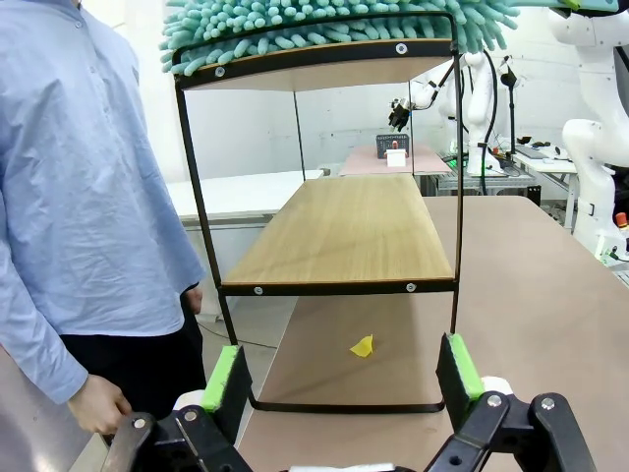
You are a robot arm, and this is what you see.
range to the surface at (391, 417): 332 millimetres.
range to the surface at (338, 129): 3495 millimetres.
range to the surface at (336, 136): 3523 millimetres.
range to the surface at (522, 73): 2929 millimetres.
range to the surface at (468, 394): 97 millimetres.
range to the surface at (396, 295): 553 millimetres.
